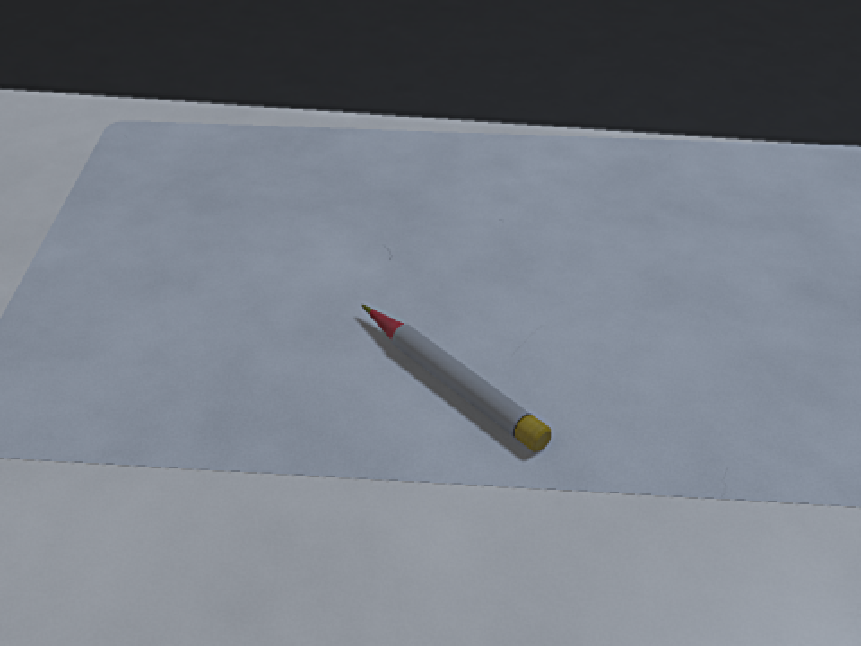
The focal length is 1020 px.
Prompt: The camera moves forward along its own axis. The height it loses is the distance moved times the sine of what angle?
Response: ~38°.

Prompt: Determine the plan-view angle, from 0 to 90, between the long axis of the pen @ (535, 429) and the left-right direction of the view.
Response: ~48°.

